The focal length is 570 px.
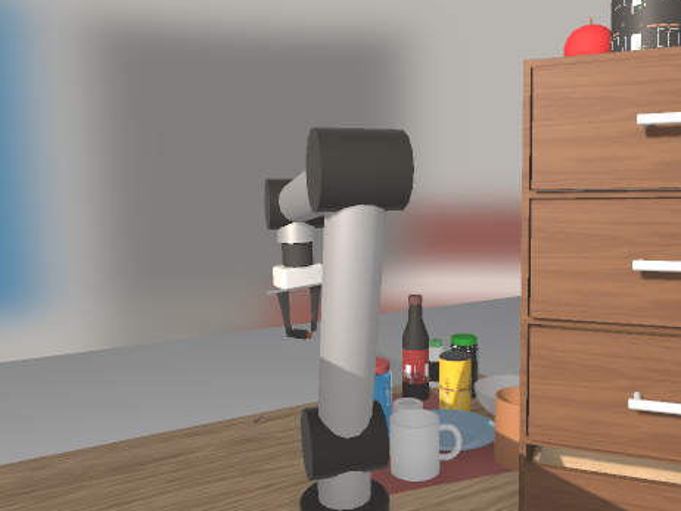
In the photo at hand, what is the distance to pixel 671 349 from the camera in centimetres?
59.0

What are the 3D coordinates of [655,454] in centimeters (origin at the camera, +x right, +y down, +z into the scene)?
(35.1, 22.2, 60.8)

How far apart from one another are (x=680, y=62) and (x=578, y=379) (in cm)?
35.9

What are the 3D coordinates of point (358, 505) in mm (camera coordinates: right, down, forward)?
(26, 339, 771)

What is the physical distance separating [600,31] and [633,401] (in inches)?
17.29

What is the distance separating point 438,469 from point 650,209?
54.7cm

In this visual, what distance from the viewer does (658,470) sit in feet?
2.364

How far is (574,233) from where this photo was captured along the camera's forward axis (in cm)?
62.0

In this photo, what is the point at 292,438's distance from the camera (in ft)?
3.558

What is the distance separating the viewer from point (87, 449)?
3.531 ft

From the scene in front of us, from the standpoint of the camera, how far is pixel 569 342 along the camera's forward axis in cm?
63.5

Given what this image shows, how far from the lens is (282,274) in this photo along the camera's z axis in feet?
3.505

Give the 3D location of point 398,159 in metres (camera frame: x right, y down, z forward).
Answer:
(0.064, -0.105, 0.617)

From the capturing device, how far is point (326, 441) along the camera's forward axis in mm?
742

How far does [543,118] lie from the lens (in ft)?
2.039
